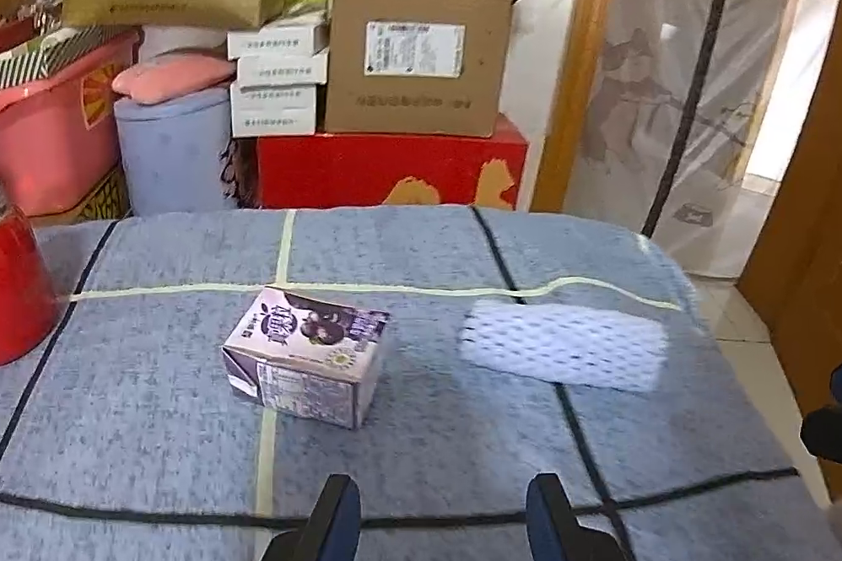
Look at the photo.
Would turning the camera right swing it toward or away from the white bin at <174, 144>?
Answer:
away from
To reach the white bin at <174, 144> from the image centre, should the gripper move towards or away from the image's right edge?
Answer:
away from
